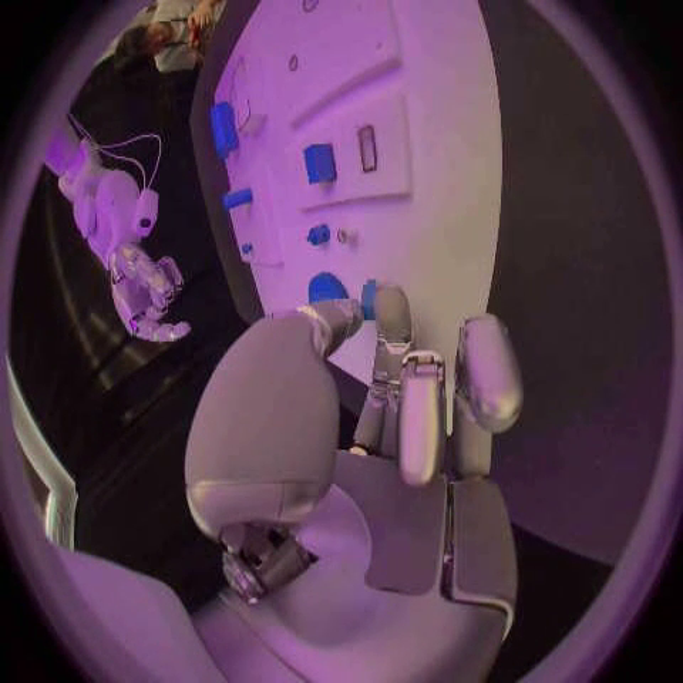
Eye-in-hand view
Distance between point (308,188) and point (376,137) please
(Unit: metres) 0.078
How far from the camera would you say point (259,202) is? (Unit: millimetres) 212
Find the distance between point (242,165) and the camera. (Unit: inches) 8.3
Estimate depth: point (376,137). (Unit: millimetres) 95
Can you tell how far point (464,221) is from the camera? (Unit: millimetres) 92
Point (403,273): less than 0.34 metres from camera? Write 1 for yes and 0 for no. 1
